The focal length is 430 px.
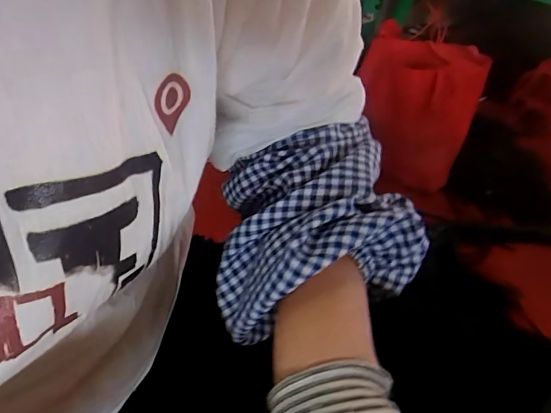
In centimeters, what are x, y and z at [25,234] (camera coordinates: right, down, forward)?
(-10.4, 1.2, 16.4)

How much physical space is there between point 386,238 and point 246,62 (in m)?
0.14

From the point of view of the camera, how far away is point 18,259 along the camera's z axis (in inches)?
6.57

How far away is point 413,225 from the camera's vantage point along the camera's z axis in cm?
27.4

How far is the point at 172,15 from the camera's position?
0.567ft

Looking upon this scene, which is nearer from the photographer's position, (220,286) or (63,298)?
(63,298)

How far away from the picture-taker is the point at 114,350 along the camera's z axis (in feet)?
0.89

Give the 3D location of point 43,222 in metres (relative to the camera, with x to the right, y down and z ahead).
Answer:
(-0.097, 0.007, 0.166)

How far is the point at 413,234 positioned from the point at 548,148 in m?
1.19

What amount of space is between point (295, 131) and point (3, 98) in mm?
209

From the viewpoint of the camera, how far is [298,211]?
0.28 meters

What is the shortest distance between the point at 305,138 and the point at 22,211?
0.683ft

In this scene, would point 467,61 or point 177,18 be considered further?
point 467,61

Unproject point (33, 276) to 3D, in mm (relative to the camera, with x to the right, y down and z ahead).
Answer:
(-104, 30, 171)

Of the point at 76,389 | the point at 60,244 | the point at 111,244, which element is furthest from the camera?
the point at 76,389

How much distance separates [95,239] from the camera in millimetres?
184

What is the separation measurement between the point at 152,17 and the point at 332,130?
17.9 cm

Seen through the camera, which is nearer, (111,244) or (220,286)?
(111,244)

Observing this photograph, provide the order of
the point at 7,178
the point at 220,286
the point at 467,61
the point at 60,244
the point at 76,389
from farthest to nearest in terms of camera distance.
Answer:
1. the point at 467,61
2. the point at 220,286
3. the point at 76,389
4. the point at 60,244
5. the point at 7,178

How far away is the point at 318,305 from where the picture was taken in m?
0.26

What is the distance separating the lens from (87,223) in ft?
0.58

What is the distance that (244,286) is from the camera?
0.30 metres

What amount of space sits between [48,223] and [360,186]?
187mm
